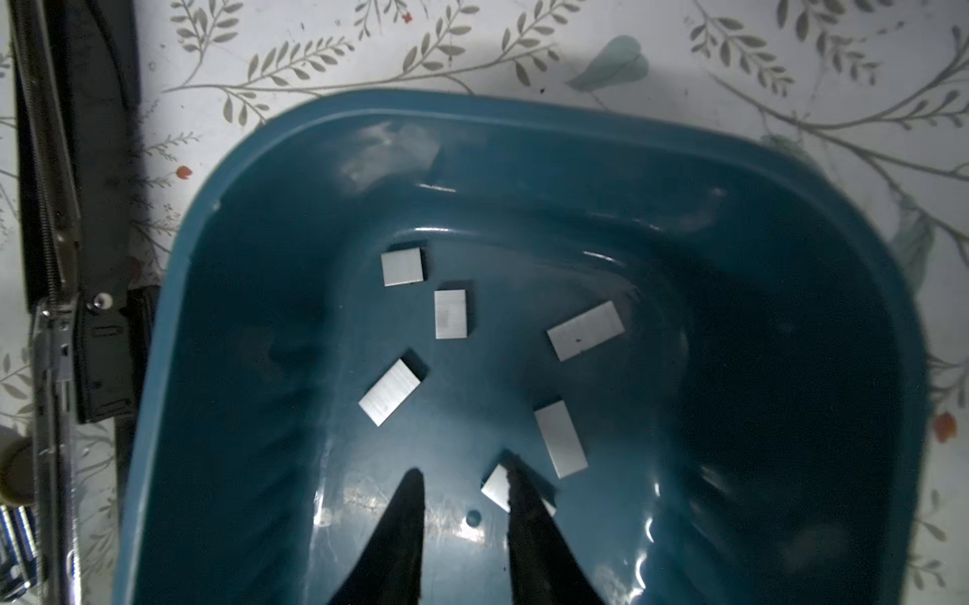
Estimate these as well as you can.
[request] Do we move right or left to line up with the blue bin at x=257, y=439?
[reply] It's left for the blue bin at x=257, y=439.
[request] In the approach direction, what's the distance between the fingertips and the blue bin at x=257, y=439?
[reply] 0.023 metres in the pointing direction.
